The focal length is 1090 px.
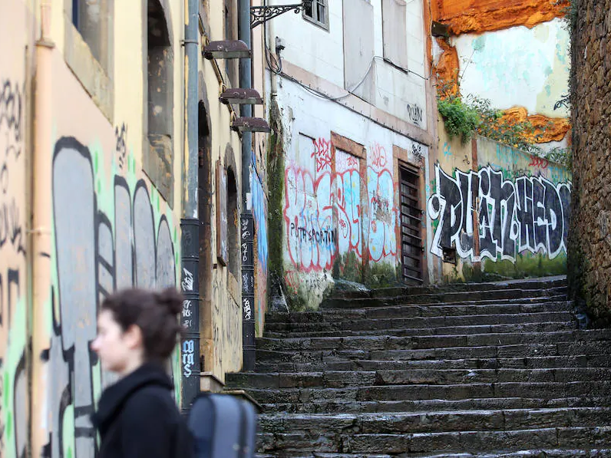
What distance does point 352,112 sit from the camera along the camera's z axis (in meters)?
18.8

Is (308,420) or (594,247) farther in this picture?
(594,247)

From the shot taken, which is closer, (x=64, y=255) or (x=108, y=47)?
(x=64, y=255)

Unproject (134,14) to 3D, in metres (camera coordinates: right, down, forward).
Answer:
(-1.05, -1.31, 6.67)

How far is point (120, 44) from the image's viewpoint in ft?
20.5

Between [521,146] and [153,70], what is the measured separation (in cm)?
1704

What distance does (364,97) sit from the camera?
19.3 metres

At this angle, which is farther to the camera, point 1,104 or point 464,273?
point 464,273

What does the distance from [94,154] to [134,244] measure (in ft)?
3.65

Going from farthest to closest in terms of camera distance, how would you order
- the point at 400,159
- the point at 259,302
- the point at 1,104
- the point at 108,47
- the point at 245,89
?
1. the point at 400,159
2. the point at 259,302
3. the point at 245,89
4. the point at 108,47
5. the point at 1,104

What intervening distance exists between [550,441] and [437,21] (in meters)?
18.6

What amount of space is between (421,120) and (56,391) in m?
16.8

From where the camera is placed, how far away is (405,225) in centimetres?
2017

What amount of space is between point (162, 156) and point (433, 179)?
13.4 m

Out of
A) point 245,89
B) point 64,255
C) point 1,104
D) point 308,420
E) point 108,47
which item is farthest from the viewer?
point 245,89

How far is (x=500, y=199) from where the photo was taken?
22.5m

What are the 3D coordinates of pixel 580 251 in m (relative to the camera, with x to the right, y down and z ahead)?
(3.42, 0.28, 13.48)

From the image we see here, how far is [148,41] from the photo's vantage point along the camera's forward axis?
8122 millimetres

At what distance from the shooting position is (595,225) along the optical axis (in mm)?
12621

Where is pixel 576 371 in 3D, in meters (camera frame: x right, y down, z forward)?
(2.60, 1.37, 10.41)

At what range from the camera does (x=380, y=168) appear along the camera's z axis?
19.4m

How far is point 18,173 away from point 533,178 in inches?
799

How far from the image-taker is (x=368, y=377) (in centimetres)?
1086
